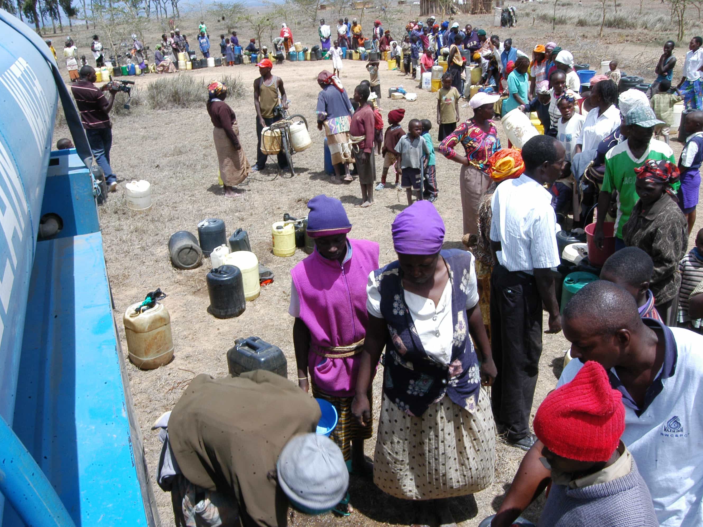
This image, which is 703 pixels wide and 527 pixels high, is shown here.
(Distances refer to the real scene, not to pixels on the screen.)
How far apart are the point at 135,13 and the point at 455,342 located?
3492cm

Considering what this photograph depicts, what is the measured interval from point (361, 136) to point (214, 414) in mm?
6674

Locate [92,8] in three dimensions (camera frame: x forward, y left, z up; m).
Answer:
(30.95, 14.44, 14.19)

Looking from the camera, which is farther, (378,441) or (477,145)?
(477,145)

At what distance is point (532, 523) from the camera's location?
238cm

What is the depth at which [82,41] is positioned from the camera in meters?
36.2

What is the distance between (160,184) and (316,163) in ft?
9.44

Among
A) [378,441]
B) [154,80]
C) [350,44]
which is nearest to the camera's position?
[378,441]

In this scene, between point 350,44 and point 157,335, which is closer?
point 157,335

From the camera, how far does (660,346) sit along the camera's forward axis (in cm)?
189

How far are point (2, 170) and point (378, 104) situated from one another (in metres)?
11.5

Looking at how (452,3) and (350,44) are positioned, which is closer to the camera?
(350,44)

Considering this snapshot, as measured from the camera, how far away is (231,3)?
47.4 m

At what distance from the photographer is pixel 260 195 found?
355 inches

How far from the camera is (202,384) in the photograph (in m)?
2.19

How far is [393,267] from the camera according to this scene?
2631 millimetres

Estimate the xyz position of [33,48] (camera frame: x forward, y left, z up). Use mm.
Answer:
(3701, 2122, 1432)

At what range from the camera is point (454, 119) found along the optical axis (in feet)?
33.4

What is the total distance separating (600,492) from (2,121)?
2138 millimetres

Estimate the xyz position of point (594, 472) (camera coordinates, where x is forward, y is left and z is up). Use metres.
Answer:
(1.60, -0.69, -0.60)

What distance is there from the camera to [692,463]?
189 centimetres

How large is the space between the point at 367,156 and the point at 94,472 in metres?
6.58

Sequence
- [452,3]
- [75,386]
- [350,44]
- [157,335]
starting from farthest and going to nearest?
[452,3]
[350,44]
[157,335]
[75,386]
